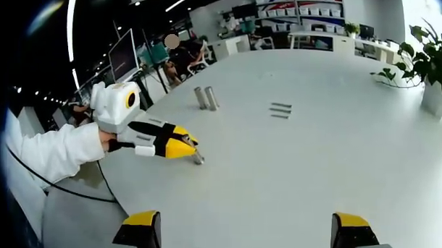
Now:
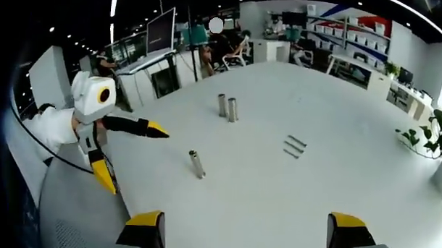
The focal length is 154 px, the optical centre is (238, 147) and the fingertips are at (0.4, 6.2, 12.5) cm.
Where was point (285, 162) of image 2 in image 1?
[276, 125]
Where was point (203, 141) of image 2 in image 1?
[193, 134]
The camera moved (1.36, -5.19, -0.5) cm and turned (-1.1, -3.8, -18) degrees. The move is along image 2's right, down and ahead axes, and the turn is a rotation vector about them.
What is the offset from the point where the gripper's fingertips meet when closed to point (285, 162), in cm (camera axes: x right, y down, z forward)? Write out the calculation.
In image 1: (276, 125)
Lens distortion: small
With the camera's turn undone = (276, 125) rotated by (1.1, 3.8, 18) degrees = (293, 136)
Parallax in y = 136 − 162 = -26 px
Pixels from centre = 136 − 147 = -11 px
Depth = (focal length × move down − pixels from centre × move ahead) ÷ parallax = (154 × (-5.19) − (-11) × (-0.5)) ÷ (-26) = (-799.26 − 5.5) ÷ (-26) = -804.76 ÷ (-26) = 31.0 cm
Right of the camera ≈ 9.8 cm
Down from the camera ≈ 3.2 cm
Offset = (right, down, depth) − fingertips = (9.8, 3.2, 31.0) − (0.4, 6.2, 12.5) = (9.4, -3.0, 18.5) cm
Is that point where the fingertips would close? no
